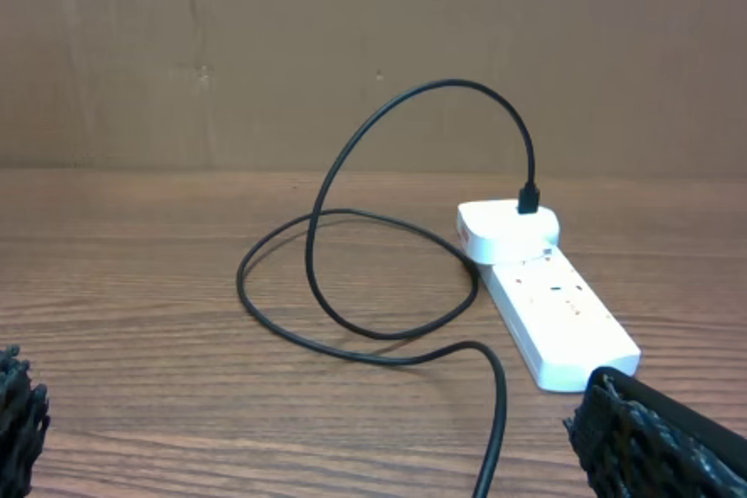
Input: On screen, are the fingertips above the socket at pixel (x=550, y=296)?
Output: no
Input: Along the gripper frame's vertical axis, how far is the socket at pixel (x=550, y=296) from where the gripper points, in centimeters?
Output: 15 centimeters down
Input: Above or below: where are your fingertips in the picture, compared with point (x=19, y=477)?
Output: above
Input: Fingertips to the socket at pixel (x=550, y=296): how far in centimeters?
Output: 32 centimeters
